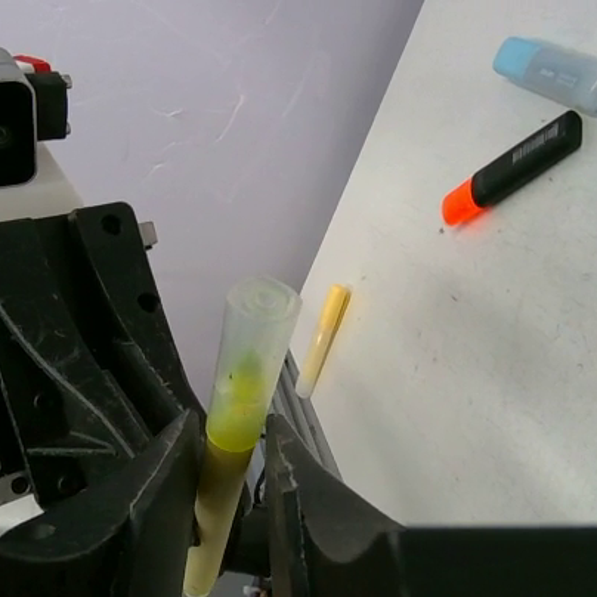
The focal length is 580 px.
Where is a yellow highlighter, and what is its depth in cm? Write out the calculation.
Position in the image: (336, 303)
Opposite edges: (301, 396), (343, 285)
Size in pixels = √((343 − 301)² + (396 − 285)²) = 119 px
True size ≈ 12.2 cm
Distance from the camera = focal length × true size ÷ size in pixels = 580 × 12.2 ÷ 119 = 59.5 cm
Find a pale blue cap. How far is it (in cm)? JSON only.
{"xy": [513, 58], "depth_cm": 37.1}
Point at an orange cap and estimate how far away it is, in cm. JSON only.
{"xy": [460, 207], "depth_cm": 39.3}
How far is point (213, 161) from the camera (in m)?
0.667
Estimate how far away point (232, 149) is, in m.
0.664
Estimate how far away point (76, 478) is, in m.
0.201
